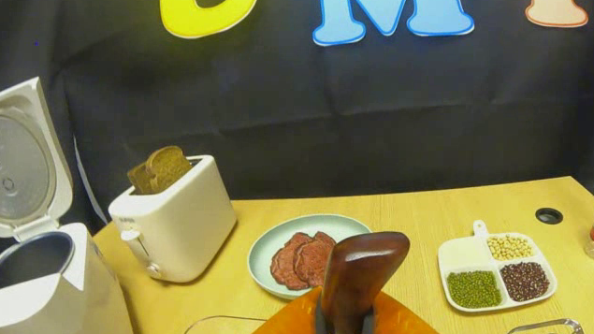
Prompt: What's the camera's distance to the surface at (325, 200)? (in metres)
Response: I'd say 0.655 metres.

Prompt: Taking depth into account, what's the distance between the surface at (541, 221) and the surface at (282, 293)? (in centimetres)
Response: Somewhere around 45.2 centimetres.

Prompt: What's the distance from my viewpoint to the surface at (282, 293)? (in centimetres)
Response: Approximately 37.6 centimetres.

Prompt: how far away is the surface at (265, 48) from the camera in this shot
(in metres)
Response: Around 0.622 metres.

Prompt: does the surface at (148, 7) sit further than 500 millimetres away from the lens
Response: yep

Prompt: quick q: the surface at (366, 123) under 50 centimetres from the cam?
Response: nope

